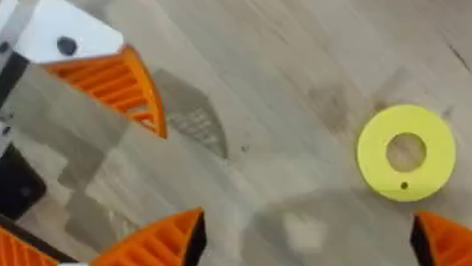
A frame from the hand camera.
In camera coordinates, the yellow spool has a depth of 42.8 cm.
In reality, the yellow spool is 8.9 cm wide.
